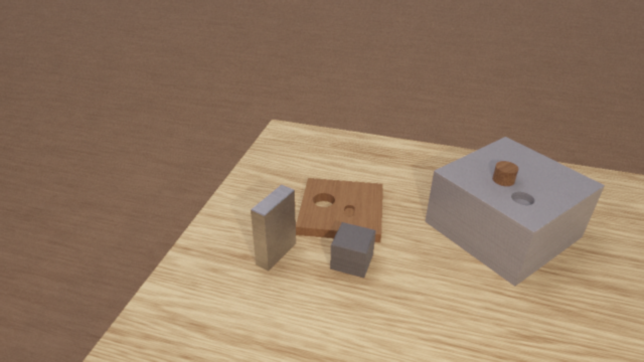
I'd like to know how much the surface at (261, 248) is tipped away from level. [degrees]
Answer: 90
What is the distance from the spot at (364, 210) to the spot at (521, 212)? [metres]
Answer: 0.17
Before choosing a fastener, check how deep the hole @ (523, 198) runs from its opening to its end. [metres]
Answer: 0.01
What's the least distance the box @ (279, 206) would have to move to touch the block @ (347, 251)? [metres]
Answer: 0.05
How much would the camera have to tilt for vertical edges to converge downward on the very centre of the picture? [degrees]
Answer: 54
